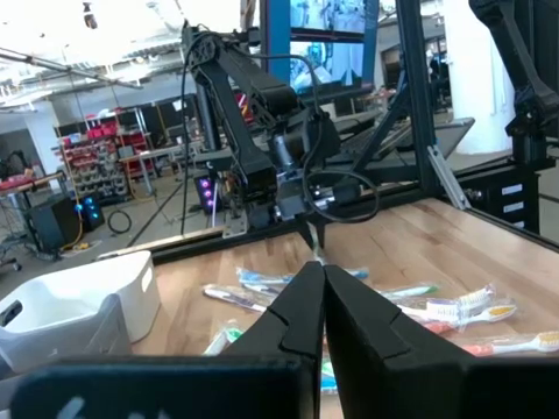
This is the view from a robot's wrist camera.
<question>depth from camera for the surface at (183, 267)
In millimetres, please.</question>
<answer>around 706mm</answer>
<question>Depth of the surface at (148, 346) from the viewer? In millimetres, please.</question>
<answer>around 473mm</answer>
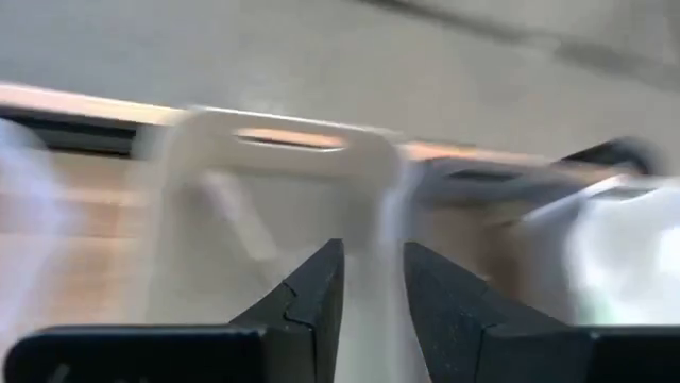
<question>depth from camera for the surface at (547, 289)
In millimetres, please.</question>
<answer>around 260mm</answer>
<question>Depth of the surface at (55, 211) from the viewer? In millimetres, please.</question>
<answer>around 196mm</answer>
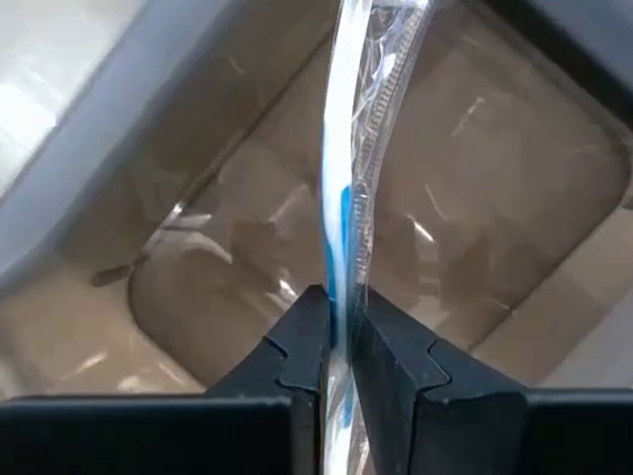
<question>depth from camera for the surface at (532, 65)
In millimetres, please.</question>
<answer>around 146mm</answer>
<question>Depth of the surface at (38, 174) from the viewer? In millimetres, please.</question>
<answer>around 165mm</answer>
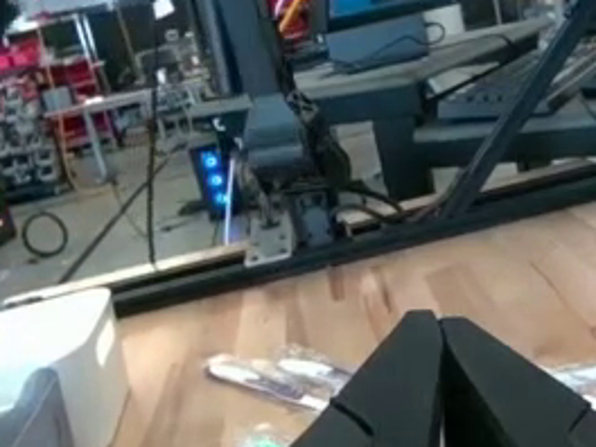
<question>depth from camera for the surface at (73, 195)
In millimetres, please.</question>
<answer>around 4510mm</answer>
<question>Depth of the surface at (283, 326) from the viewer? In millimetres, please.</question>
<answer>around 641mm</answer>
